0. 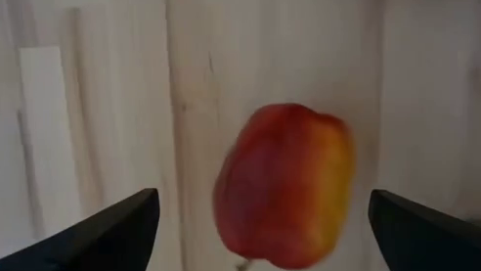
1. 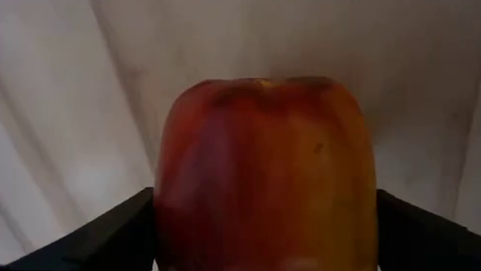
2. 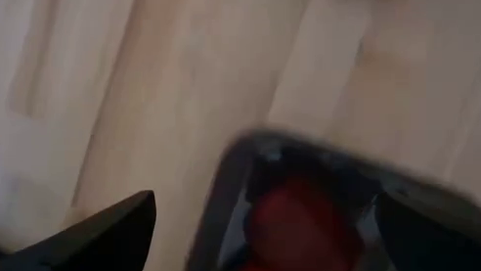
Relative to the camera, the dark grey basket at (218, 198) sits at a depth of 266 millimetres.
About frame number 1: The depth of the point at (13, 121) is 184 millimetres.
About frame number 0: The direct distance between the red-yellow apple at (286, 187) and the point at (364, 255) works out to 107 millimetres.
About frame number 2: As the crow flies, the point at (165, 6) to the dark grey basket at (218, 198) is 167 millimetres.
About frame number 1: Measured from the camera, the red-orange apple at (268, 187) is 75 millimetres away.
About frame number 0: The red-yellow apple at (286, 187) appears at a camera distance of 158 millimetres.
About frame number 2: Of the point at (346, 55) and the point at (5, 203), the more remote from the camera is the point at (5, 203).
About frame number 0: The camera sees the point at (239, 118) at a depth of 228 millimetres.
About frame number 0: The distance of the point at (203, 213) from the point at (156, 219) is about 147 millimetres.
